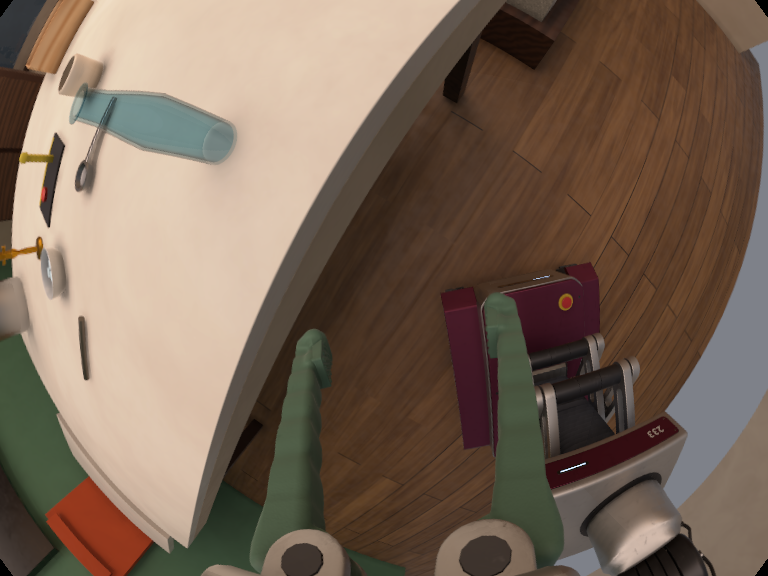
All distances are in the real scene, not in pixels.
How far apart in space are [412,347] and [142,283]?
0.913 meters

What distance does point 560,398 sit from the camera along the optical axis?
16.90 inches

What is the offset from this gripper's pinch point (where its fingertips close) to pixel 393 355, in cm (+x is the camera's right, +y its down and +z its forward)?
(2.3, 23.4, 89.7)

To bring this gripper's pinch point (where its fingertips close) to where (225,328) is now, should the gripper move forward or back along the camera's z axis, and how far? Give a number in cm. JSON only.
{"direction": "forward", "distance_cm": 9.5}

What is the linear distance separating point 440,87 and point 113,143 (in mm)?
991

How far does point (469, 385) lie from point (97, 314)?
0.974 meters

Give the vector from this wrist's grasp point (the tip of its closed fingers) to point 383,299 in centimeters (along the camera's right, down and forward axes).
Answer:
(-1.5, 1.6, 85.6)

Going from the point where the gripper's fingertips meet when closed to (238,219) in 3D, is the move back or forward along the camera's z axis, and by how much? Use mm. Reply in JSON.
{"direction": "forward", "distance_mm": 67}

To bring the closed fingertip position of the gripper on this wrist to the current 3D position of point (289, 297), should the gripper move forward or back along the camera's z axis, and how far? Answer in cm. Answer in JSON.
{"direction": "forward", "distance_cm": 15.5}

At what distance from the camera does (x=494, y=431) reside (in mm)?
788

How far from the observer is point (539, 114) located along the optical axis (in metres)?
0.801

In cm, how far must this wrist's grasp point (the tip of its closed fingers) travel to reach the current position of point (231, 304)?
18.9

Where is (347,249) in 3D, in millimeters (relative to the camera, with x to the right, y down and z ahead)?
(-131, -138, 1006)

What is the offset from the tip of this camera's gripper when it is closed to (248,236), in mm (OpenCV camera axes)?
(-140, -74, 70)

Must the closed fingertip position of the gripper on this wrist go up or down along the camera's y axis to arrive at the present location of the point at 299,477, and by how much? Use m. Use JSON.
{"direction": "down", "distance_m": 0.026}

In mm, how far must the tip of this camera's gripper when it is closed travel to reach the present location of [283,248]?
137

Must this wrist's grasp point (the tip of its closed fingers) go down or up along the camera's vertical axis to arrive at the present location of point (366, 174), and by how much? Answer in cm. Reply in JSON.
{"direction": "up", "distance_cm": 15.8}

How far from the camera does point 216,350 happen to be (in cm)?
27.4

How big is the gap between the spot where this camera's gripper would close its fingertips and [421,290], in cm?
83.9

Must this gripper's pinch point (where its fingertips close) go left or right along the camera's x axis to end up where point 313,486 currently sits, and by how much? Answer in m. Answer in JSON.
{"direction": "left", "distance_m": 0.033}
